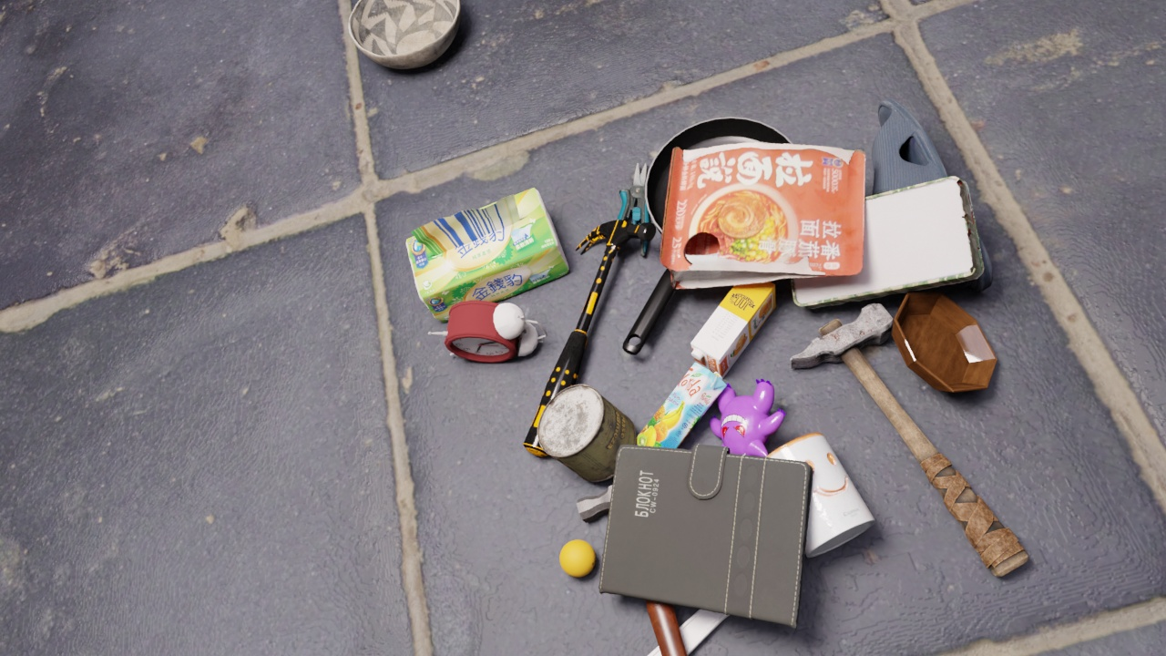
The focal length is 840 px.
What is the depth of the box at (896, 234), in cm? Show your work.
Edge pixels: (793, 280), (981, 247)
Physical span: about 21.8 cm
Span in pixels = sqrt((981 - 793)^2 + (280 - 247)^2) = 191 px
Depth = focal length * physical span / span in pixels = 840 * 21.8 / 191 = 95.9 cm
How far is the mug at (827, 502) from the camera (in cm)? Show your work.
Edge pixels: (799, 436), (843, 544)
Physical span: about 12.3 cm
Span in pixels = sqrt((843 - 799)^2 + (544 - 436)^2) = 117 px
Depth = focal length * physical span / span in pixels = 840 * 12.3 / 117 = 88.3 cm
